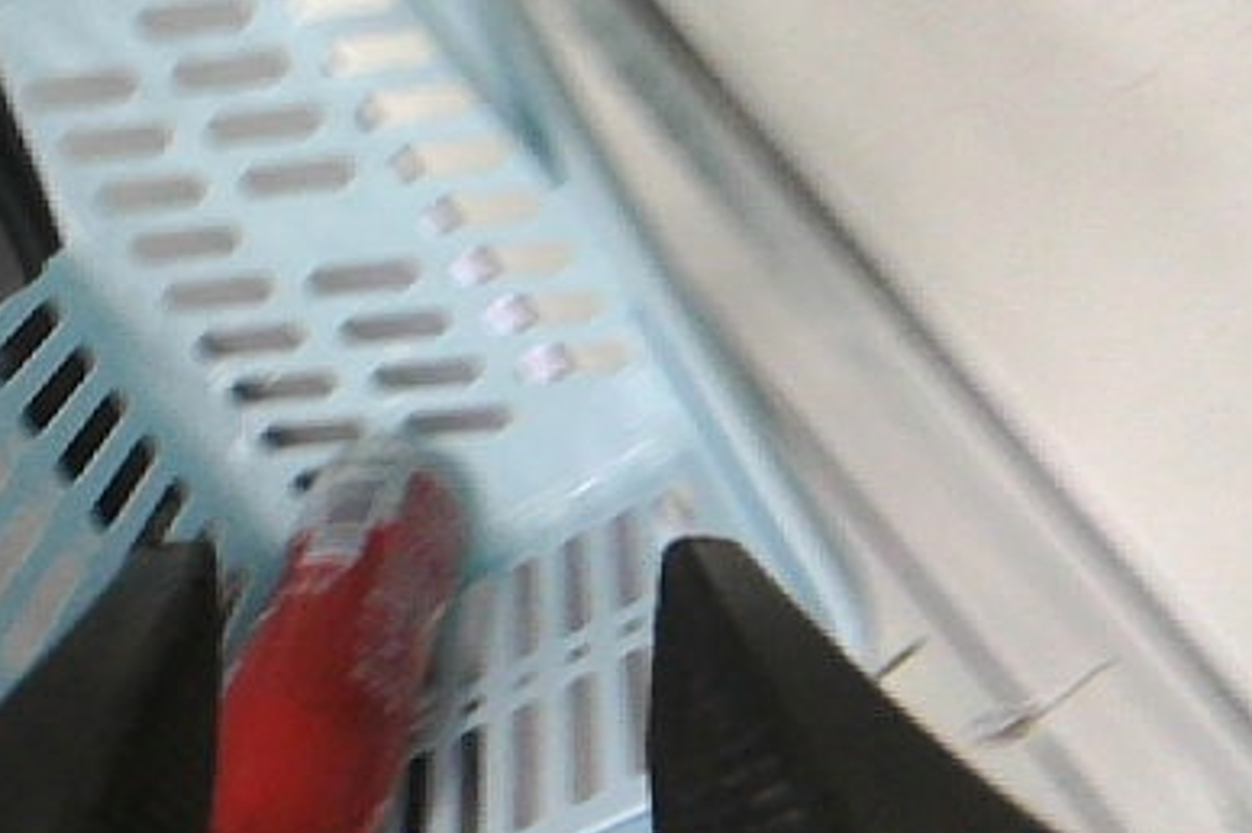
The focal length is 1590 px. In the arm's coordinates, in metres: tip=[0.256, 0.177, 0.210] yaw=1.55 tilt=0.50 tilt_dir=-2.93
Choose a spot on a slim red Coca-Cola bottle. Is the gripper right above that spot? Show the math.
Slim red Coca-Cola bottle: pixel (343, 669)
Spot straight below the gripper: (557, 507)
Offset right in the picture ≈ -0.051 m
Offset up in the picture ≈ -0.039 m
Picture right, in the arm's axes = (cos(yaw), sin(yaw)) = (cos(1.55), sin(1.55)) = (0.021, 1.000)
Picture up, in the arm's axes = (-sin(yaw), cos(yaw)) = (-1.000, 0.021)
Move = offset right × picture right + offset up × picture up = -0.051 × (0.021, 1.000) + (-0.039) × (-1.000, 0.021) = (0.038, -0.052) m
Target = tip + move = (0.256, 0.177) + (0.038, -0.052) = (0.294, 0.125) m
Distance to move = √(0.038² + (-0.052)²) = 0.064 m
Lined up (within 0.02 m)? 0.064 ≥ 0.02, so no
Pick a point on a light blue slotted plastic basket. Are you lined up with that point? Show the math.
Light blue slotted plastic basket: pixel (375, 150)
Spot straight below the gripper: (557, 507)
Offset right in the picture ≈ -0.051 m
Offset up in the picture ≈ 0.099 m
Picture right, in the arm's axes = (cos(yaw), sin(yaw)) = (cos(1.55), sin(1.55)) = (0.021, 1.000)
Picture up, in the arm's axes = (-sin(yaw), cos(yaw)) = (-1.000, 0.021)
Move = offset right × picture right + offset up × picture up = -0.051 × (0.021, 1.000) + 0.099 × (-1.000, 0.021) = (-0.100, -0.049) m
Target = tip + move = (0.256, 0.177) + (-0.100, -0.049) = (0.156, 0.128) m
Distance to move = √((-0.100)² + (-0.049)²) = 0.111 m
Lined up (within 0.02 m)? 0.111 ≥ 0.02, so no
